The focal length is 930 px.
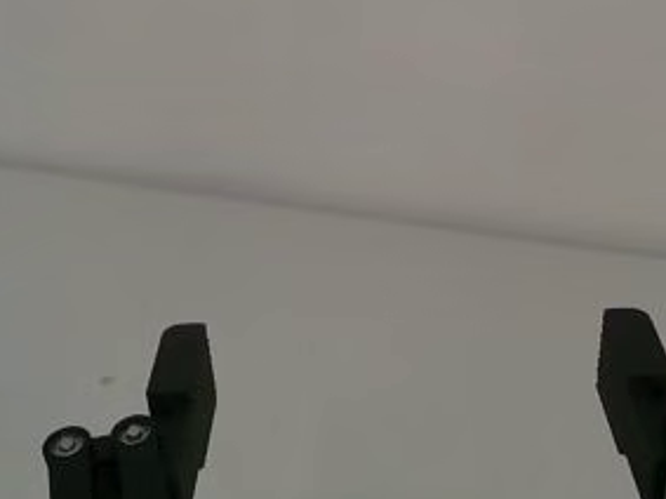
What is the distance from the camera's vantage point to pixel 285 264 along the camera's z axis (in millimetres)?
448

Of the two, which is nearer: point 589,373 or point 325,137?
point 589,373

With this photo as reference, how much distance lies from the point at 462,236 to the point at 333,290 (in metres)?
0.08

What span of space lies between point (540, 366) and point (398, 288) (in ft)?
0.25

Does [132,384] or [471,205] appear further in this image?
[471,205]

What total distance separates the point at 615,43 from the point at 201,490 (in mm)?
279

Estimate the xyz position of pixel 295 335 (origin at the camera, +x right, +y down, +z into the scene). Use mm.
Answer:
(-16, 36, 404)

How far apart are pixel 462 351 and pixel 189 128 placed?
0.733 feet

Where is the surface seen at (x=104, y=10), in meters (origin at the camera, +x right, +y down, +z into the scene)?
(-0.125, -0.131, 0.501)

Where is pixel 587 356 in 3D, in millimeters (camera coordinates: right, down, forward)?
(108, 45, 395)

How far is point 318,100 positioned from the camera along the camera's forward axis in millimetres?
500

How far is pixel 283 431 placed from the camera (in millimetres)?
359

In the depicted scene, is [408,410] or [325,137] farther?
[325,137]

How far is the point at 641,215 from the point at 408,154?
12.8 centimetres

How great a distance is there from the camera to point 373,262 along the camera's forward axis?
449mm

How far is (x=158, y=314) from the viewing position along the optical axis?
41.7cm

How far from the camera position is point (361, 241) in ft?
1.53

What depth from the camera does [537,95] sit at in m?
0.46

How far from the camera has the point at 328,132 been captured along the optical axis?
0.51 metres

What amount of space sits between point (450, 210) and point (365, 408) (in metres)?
0.17

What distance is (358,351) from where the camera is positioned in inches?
15.55
